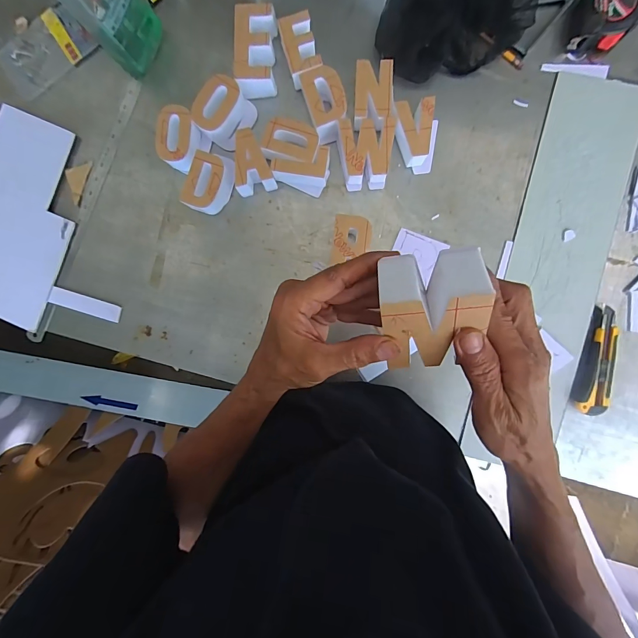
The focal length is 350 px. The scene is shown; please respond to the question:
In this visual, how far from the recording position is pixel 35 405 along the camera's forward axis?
1.29 m

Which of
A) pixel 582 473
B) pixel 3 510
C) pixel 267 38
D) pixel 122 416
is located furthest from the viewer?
pixel 122 416

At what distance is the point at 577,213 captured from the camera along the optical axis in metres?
0.54

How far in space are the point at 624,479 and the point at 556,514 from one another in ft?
1.38

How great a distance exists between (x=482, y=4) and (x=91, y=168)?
656 mm

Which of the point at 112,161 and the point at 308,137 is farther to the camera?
the point at 112,161

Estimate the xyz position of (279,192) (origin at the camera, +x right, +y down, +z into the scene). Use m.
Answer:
(-0.065, -0.205, 0.561)

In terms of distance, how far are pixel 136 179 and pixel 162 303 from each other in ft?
0.69

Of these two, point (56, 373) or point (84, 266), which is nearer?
point (84, 266)

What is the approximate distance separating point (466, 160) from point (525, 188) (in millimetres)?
99

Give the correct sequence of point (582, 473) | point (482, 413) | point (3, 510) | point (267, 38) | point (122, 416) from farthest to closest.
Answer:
point (122, 416) → point (3, 510) → point (582, 473) → point (267, 38) → point (482, 413)

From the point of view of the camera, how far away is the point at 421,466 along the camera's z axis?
320 millimetres

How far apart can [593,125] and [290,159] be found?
1.512ft

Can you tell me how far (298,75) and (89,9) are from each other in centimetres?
27.6

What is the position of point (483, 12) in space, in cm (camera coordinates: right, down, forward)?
(24.1, -44.9, 50.8)

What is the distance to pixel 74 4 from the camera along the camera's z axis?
42.3 cm

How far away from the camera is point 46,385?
1333mm

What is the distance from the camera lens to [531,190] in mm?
544

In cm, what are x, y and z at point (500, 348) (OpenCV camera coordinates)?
(12.8, 2.1, 25.0)

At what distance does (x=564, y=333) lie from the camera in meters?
0.55

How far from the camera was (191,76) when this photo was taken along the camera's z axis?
1.881 ft

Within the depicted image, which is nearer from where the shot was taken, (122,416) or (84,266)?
(84,266)

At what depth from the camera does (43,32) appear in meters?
0.56
